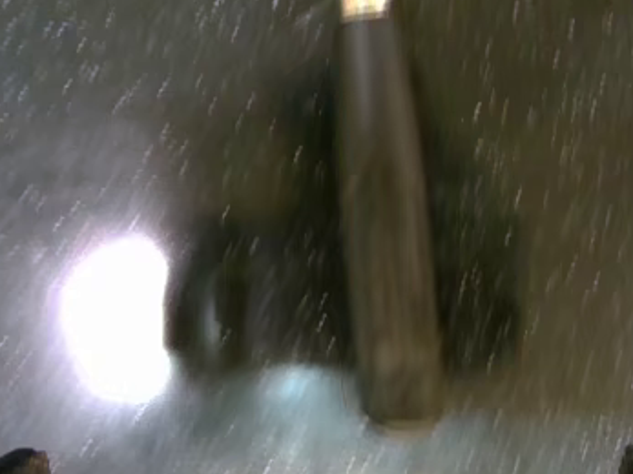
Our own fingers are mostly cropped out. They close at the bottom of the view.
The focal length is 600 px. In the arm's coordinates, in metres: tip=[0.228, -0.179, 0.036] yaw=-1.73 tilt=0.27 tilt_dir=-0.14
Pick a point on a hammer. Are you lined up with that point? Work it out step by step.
Hammer: pixel (383, 254)
Going straight down, the gripper lands at: (339, 384)
Offset right in the image ~ 0.007 m
Offset up in the image ~ 0.031 m
Image right, in the arm's axes = (cos(yaw), sin(yaw)) = (cos(-1.73), sin(-1.73)) = (-0.159, -0.987)
Image up, in the arm's axes = (-sin(yaw), cos(yaw)) = (0.987, -0.159)
Move = offset right * image right + offset up * image up = 0.007 * (-0.159, -0.987) + 0.031 * (0.987, -0.159) = (0.029, -0.012) m
New position = tip + move = (0.228, -0.179) + (0.029, -0.012) = (0.257, -0.191) m
Distance to move = sqrt(0.029**2 + (-0.012)**2) = 0.031 m
Lined up (within 0.02 m)? 0.031 >= 0.02, so no
